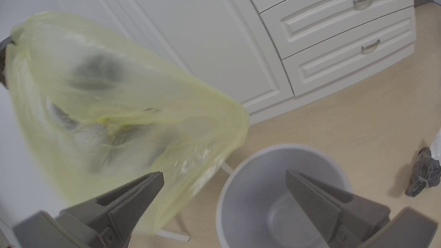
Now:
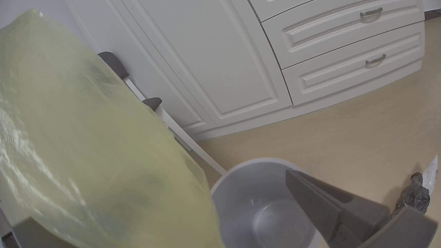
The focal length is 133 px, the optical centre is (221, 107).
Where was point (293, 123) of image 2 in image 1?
[295, 114]
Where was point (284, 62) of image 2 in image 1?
[283, 52]
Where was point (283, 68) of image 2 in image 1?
[283, 59]
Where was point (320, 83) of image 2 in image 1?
[320, 71]
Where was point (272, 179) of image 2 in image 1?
[286, 167]
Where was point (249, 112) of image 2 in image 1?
[251, 106]
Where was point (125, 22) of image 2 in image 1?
[120, 22]
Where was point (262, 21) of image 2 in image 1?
[260, 12]
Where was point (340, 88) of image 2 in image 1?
[339, 76]
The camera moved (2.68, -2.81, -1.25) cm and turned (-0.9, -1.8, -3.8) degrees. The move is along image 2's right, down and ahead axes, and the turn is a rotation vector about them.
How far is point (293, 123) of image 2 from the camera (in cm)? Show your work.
Match in image 1: (295, 114)
Lens distortion: too large to triangulate
Depth by eye ≈ 56.8 cm
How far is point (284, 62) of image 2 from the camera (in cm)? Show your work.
Match in image 1: (283, 52)
Lens distortion: too large to triangulate
Depth by eye ≈ 43.3 cm
